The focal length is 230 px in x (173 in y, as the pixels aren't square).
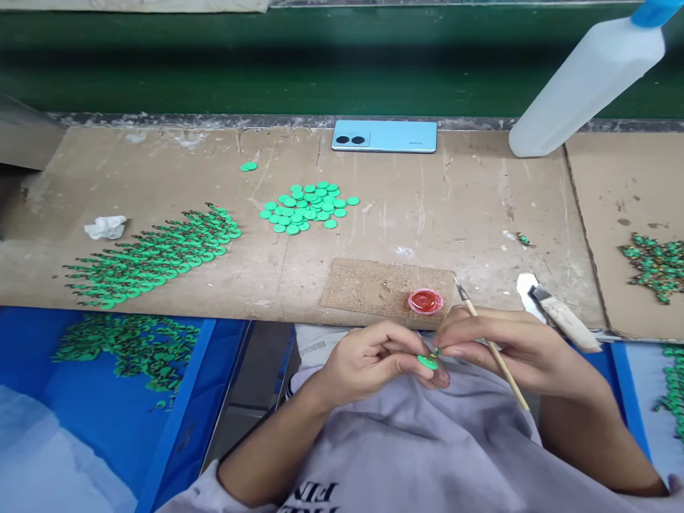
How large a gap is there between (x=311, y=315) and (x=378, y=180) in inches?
10.65

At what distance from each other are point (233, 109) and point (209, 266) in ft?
1.207

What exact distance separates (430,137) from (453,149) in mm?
43

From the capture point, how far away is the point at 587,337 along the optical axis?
22.8cm

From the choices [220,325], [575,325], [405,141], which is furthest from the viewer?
[220,325]

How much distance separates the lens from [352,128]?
1.177ft

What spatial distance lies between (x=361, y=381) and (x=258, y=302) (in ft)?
0.608

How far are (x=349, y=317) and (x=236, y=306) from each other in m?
0.150

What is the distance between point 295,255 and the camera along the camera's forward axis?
0.323 m

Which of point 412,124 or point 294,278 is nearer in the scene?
point 294,278

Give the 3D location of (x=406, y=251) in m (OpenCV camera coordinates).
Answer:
(0.088, -0.008, 0.300)

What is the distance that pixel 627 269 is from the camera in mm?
247

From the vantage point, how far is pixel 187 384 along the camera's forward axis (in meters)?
0.404

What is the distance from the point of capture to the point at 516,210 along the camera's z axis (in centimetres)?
29.2

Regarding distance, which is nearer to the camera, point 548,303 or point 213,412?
point 548,303

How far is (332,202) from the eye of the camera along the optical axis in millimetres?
334

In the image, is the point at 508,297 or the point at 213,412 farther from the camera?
the point at 213,412

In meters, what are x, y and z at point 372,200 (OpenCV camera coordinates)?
(0.046, -0.108, 0.329)

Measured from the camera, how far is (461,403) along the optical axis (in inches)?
11.51

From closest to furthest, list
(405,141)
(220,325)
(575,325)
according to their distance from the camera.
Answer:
(575,325) → (405,141) → (220,325)

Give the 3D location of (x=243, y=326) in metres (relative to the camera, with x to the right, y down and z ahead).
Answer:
(-0.210, 0.199, 0.516)

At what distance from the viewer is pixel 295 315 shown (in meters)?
0.299

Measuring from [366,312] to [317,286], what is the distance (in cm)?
7.8
